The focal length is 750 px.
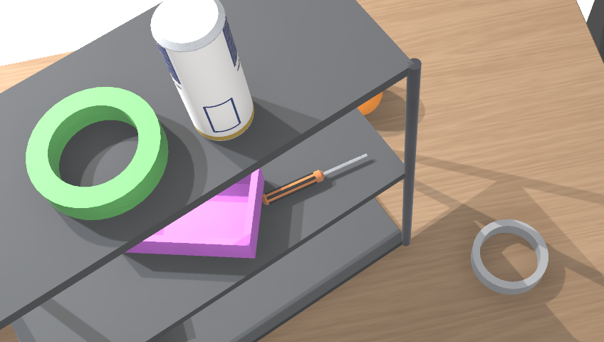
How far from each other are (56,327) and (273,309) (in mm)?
292

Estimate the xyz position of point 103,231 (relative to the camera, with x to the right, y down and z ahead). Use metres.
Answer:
(-0.159, 0.048, 0.605)

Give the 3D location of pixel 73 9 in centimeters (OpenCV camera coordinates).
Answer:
(-65.0, -45.8, 214.1)

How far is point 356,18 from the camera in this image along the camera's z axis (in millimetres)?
674

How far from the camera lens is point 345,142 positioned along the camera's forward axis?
848 millimetres

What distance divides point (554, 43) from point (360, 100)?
0.606 meters

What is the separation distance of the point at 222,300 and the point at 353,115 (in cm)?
31.3

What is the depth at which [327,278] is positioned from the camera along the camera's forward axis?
0.989m

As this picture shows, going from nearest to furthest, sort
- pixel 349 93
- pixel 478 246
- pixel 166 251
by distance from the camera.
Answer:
pixel 349 93 < pixel 166 251 < pixel 478 246

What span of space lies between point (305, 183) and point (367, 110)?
0.940 feet

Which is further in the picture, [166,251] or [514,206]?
[514,206]

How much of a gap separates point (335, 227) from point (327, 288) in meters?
0.086

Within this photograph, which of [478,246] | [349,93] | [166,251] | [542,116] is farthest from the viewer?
[542,116]

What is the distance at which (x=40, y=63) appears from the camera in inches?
47.94

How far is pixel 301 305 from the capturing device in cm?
97.7

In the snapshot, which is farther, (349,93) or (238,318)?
(238,318)

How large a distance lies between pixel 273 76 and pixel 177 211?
14.5cm

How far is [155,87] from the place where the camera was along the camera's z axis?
2.177 ft

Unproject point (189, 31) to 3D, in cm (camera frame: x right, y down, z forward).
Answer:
(-7.7, -9.6, 51.7)

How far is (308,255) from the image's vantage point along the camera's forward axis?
1.007 meters

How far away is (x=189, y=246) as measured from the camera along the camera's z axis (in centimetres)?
78.3

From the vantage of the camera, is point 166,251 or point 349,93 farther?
point 166,251

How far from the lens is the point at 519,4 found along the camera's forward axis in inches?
46.06
